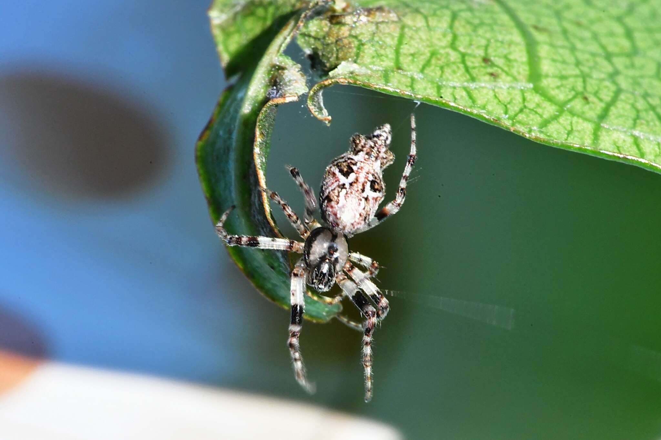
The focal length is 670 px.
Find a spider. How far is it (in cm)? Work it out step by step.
Pixel: (330, 243)
Opposite edges: (300, 385), (376, 128)
Span in pixels = sqrt((376 - 300)^2 + (385 - 128)^2) = 268 px
True span ≈ 1.1 cm
Depth = focal length * true span / span in pixels = 670 * 1.1 / 268 = 2.8 cm
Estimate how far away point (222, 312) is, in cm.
3.9
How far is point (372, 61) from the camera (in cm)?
2.1
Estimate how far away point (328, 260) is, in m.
0.030
